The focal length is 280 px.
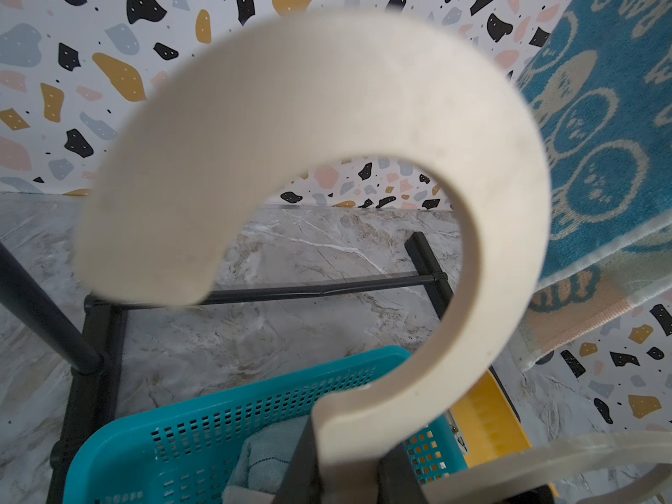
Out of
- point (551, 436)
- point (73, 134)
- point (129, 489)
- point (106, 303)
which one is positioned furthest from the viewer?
point (551, 436)

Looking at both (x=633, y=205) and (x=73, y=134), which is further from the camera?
(x=73, y=134)

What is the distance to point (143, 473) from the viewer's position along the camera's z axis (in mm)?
286

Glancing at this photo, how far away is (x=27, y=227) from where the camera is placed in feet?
1.415

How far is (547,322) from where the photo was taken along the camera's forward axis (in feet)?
0.689

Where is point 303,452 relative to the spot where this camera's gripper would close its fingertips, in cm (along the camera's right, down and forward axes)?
(-1.2, -0.5, -2.2)

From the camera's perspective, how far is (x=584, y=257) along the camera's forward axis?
0.603 feet

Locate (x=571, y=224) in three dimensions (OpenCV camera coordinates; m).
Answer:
(0.168, -0.018, 0.196)

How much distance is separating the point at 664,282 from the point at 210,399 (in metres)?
0.351

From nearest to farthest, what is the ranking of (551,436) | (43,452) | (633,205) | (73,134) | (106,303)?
(633,205) → (43,452) → (106,303) → (73,134) → (551,436)

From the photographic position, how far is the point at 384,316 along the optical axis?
52.4 cm

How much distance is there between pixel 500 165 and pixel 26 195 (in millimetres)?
626

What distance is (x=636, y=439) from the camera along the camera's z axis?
9.1 cm

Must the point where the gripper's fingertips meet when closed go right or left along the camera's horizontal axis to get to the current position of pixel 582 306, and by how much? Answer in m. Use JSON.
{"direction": "right", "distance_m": 0.169}

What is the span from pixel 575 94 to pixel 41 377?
23.29 inches

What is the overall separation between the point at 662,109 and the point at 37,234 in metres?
0.682

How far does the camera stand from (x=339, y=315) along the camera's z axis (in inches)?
19.52

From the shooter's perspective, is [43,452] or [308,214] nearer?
[43,452]

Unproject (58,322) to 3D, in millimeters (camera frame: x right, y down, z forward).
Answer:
(-231, 55, 242)

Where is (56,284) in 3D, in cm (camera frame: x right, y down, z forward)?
(-37.3, 4.2, 39.0)

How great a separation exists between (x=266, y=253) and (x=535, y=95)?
1.424ft

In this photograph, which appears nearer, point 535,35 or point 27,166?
point 27,166

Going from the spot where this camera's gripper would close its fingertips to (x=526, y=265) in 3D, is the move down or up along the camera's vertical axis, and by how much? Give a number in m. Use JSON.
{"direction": "up", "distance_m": 0.051}

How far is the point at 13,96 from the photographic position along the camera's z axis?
355mm

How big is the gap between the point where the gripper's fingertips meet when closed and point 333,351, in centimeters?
37.3

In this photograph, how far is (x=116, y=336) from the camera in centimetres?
35.9

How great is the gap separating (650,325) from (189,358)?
0.781 m
